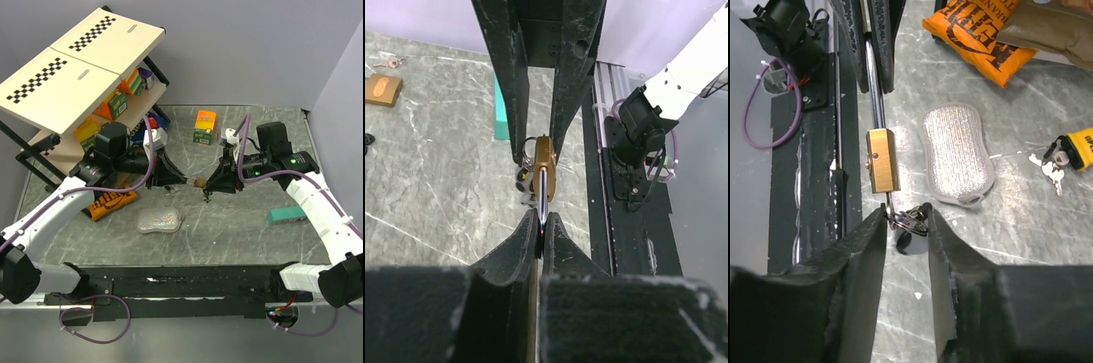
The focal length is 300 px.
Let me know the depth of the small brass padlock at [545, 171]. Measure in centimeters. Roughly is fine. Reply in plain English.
Approximately 16 centimeters.
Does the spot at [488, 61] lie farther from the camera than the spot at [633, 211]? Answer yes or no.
yes
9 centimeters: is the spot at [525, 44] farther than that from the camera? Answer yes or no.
yes
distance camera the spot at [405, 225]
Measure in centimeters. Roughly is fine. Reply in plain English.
Looks like 43 centimeters.
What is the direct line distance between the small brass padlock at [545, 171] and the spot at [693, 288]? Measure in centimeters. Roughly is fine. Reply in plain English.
Roughly 13 centimeters.
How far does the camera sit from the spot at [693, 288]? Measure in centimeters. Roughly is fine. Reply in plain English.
The depth is 3 centimeters.
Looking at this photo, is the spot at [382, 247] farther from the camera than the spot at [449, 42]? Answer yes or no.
no
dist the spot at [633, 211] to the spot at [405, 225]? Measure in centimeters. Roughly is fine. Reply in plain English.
36 centimeters or so.
